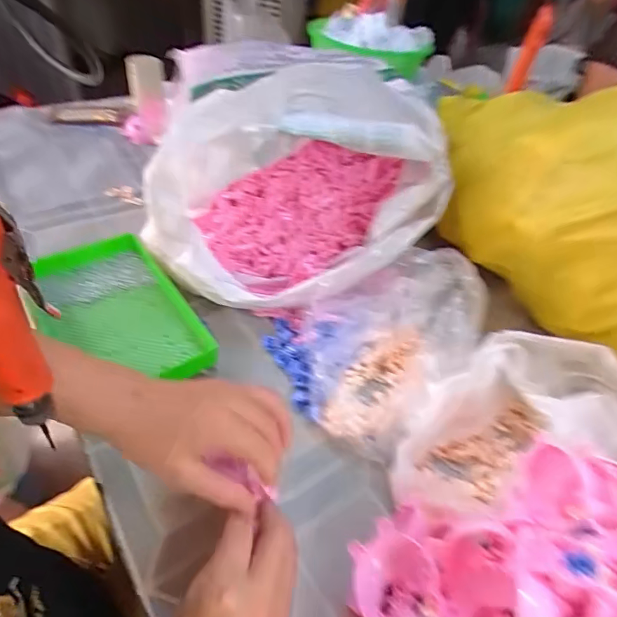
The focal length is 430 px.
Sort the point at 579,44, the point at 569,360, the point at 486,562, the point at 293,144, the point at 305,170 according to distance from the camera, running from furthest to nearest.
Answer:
the point at 579,44, the point at 305,170, the point at 293,144, the point at 569,360, the point at 486,562

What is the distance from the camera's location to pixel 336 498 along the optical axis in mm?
406

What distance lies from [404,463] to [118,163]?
70.6 centimetres

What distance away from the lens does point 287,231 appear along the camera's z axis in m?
0.642

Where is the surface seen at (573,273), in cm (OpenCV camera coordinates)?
(28.8, -3.8, 46.9)

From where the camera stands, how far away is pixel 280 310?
0.555 m

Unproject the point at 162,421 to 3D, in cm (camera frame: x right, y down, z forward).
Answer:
(-10.1, 7.8, 30.0)

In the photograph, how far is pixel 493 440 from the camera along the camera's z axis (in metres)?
0.462

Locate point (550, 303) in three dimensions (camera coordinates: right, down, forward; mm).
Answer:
(287, -6, 512)

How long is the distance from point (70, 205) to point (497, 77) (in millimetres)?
1724

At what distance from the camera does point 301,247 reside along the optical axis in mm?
608

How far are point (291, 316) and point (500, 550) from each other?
348 millimetres

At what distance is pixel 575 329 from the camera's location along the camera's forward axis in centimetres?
48.3

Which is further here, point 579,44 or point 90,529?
point 579,44

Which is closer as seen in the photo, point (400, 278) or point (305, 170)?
point (400, 278)

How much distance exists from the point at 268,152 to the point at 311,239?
165 millimetres

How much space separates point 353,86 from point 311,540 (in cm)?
53.9

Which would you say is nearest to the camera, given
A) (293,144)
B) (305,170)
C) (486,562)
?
(486,562)

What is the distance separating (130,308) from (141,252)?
3.31 inches

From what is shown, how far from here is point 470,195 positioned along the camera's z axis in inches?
23.37

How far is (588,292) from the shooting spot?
458 millimetres

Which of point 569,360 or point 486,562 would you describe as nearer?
point 486,562

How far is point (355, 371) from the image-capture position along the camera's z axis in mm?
506
